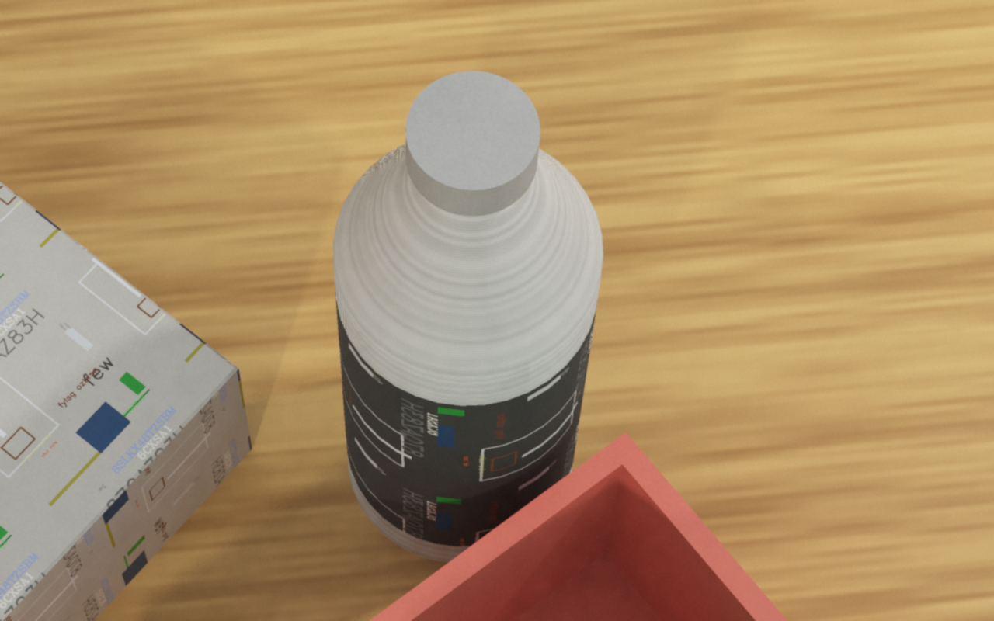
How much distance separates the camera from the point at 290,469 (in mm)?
760

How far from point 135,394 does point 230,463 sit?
0.196ft

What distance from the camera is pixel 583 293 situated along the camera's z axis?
62.5 centimetres

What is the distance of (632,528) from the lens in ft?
2.331

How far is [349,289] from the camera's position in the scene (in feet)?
2.050

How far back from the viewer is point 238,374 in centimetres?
70.9

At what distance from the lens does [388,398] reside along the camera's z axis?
651 millimetres

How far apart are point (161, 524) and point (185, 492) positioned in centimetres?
1.1

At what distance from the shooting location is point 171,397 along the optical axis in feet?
2.299

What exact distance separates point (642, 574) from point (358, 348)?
133 millimetres

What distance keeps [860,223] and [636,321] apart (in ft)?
0.254

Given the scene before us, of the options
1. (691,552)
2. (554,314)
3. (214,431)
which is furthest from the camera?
(214,431)

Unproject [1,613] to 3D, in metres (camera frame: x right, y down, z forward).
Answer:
(-0.129, 0.079, 0.675)

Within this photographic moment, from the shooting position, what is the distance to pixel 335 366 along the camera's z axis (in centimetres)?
77.4

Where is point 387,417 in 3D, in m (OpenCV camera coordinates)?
(-0.028, 0.027, 0.664)

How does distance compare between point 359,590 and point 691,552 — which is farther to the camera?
point 359,590

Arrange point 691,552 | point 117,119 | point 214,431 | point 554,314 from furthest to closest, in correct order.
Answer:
point 117,119, point 214,431, point 691,552, point 554,314

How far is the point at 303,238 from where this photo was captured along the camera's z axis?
79.0 cm

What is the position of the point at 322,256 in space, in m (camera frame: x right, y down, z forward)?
(-0.053, -0.016, 0.788)

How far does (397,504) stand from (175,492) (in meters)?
0.063

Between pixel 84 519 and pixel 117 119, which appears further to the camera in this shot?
pixel 117 119

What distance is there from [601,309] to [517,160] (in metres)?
0.213
